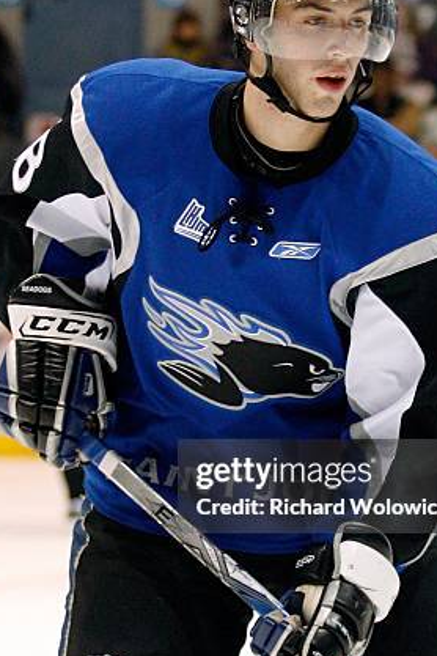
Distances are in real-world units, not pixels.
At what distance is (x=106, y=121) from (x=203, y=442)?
409mm

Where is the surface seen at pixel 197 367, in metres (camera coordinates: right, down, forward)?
(-0.03, 0.05, 4.38)

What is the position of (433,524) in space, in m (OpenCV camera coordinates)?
(0.25, 0.23, 4.26)

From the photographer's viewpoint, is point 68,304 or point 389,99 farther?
point 389,99

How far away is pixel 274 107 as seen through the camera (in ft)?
14.2

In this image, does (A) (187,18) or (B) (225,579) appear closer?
(B) (225,579)

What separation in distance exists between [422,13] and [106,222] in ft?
28.0

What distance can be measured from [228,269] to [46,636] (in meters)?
3.32

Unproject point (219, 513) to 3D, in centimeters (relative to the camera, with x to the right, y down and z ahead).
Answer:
(0, 22, 443)

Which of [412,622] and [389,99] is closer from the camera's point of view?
[412,622]

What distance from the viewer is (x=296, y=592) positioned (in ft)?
13.7

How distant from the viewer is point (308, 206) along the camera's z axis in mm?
4237

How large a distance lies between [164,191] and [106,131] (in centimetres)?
16

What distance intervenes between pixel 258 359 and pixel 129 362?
284mm

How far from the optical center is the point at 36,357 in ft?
15.1

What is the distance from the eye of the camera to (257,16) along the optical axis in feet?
14.4

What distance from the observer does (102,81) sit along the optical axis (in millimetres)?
4595

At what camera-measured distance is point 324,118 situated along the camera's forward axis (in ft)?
13.8

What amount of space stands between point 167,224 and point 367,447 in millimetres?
364

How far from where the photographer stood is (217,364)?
4363 millimetres

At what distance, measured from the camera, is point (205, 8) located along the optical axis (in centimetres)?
1312
